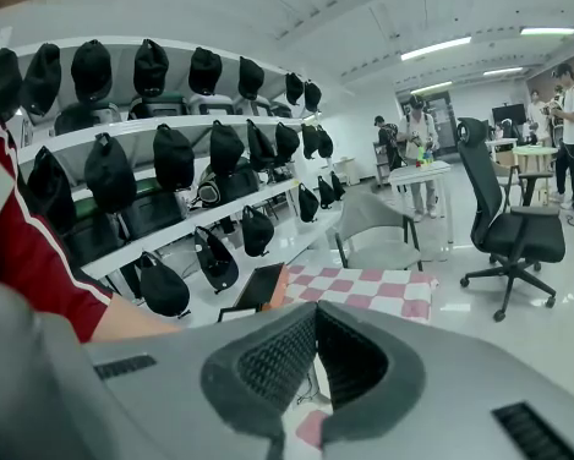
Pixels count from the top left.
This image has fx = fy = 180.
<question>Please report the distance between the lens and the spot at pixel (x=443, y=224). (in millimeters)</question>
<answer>About 1797 millimeters.</answer>
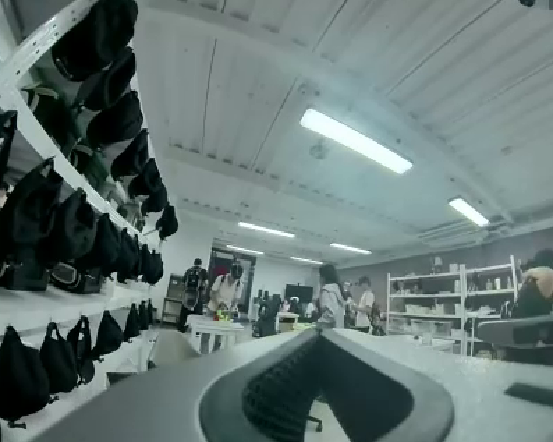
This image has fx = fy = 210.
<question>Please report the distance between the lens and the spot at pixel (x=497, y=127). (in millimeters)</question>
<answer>About 1294 millimeters.</answer>
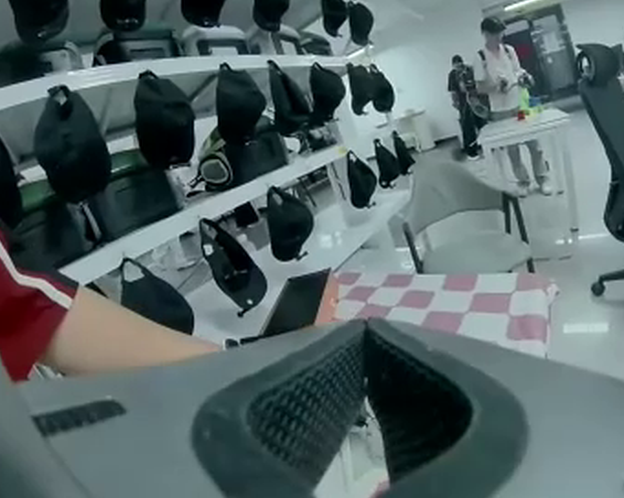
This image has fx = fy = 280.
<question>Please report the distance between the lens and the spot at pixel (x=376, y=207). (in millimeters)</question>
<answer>About 1495 millimeters.</answer>
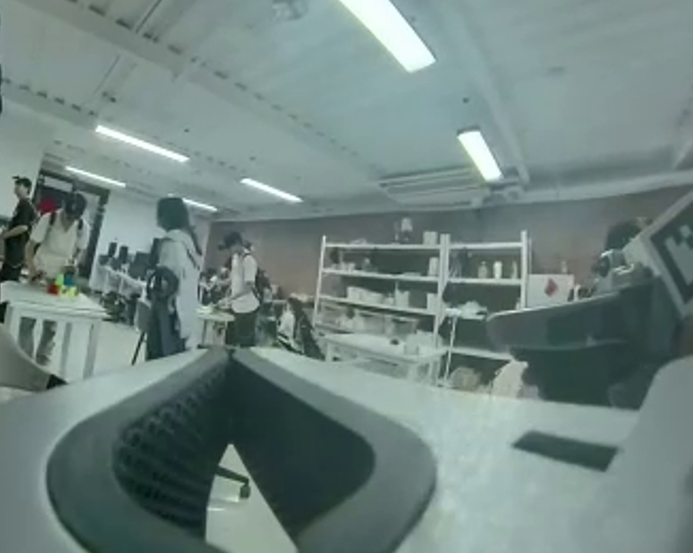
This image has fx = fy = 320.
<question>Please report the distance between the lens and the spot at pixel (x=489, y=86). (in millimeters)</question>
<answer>About 2171 millimeters.</answer>
